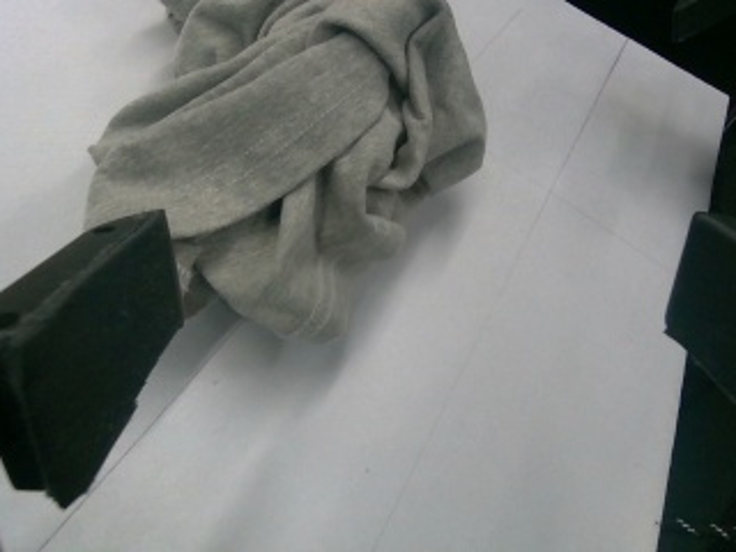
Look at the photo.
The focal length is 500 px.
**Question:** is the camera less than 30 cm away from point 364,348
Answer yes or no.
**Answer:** yes

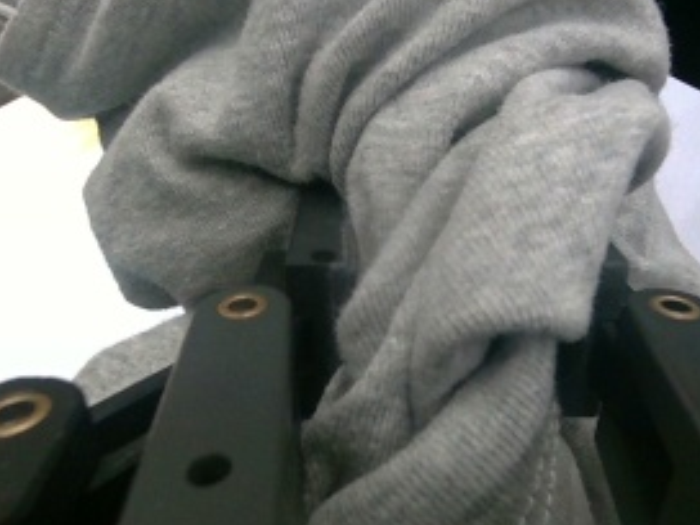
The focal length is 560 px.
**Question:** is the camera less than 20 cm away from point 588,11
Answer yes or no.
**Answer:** yes

